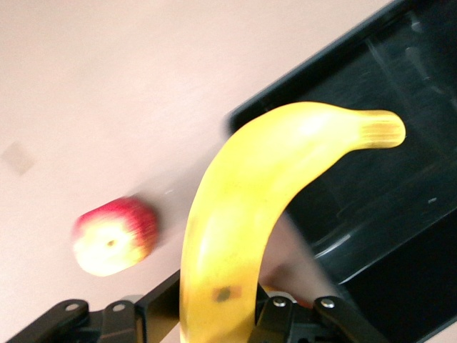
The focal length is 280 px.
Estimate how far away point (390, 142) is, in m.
0.126
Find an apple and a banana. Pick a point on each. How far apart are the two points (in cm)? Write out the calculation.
Apple: pixel (115, 236), depth ≈ 23.6 cm
Banana: pixel (283, 149), depth ≈ 10.6 cm
Gap in the image plane ≈ 13.4 cm
Depth gap = 23.6 - 10.6 = 13.0 cm
Straight-line distance = sqrt(gap in the image plane^2 + depth gap^2) = sqrt(13.4^2 + 13.0^2) = 18.7 cm
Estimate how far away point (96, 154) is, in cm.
28.9
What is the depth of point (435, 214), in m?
0.316
